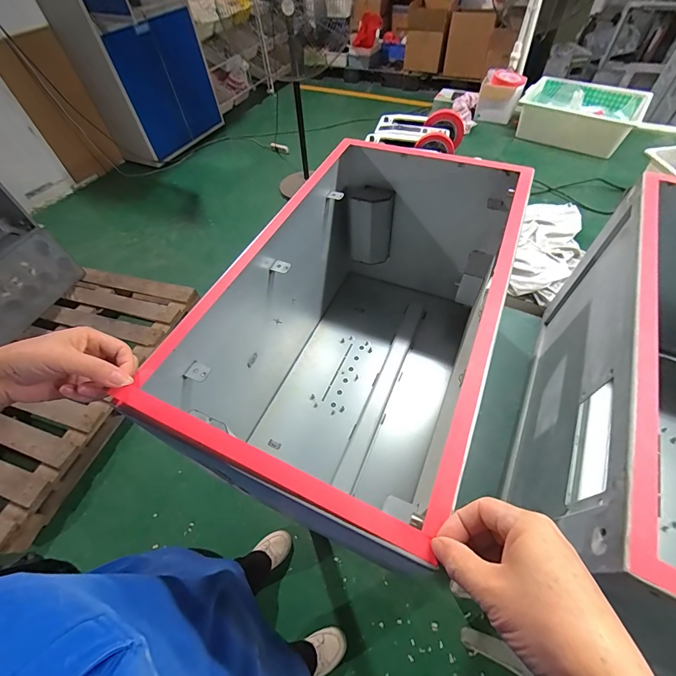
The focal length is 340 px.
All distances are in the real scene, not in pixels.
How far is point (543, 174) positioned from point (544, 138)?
11.5cm

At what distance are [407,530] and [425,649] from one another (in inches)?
42.05

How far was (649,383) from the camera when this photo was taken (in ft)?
0.950

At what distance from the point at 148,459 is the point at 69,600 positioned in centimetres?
129.9

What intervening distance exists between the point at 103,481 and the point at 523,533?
157.0 centimetres

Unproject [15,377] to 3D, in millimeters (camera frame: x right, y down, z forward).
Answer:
(-266, 33, 276)

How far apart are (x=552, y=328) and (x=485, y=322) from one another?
410 millimetres

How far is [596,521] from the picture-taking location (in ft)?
0.860

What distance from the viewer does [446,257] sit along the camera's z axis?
0.748 m

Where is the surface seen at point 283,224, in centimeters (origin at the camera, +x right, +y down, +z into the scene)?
(-7.5, -15.8, 46.4)

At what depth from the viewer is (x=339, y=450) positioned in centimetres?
57.5

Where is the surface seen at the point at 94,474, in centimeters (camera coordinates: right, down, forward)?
(-94.7, 53.2, 130.3)

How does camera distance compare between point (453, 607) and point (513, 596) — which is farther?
point (453, 607)

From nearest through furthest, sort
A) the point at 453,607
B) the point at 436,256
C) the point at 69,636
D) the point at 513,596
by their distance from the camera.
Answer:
the point at 513,596, the point at 69,636, the point at 436,256, the point at 453,607

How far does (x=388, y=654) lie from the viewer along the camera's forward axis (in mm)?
959

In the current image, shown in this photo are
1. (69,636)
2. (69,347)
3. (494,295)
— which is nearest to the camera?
(69,636)

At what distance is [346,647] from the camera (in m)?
0.966

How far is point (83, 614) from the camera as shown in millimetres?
207

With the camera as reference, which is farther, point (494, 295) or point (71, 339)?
point (494, 295)

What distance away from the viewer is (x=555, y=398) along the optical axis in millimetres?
481

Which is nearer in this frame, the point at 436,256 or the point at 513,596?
the point at 513,596

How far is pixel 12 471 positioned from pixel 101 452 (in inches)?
10.06

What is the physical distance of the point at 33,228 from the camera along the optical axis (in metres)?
1.498
